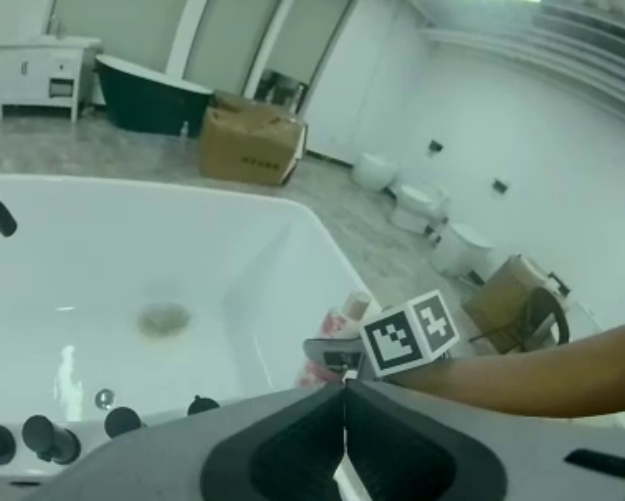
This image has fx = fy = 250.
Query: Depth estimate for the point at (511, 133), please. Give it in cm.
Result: 231.7 cm.
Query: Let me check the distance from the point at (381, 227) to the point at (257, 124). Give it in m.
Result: 1.656 m.
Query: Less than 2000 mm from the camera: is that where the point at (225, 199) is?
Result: Yes.
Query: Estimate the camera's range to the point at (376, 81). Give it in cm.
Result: 340.9 cm.
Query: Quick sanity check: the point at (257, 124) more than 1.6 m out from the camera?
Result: Yes.
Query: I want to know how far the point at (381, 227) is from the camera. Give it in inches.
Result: 107.5 in.
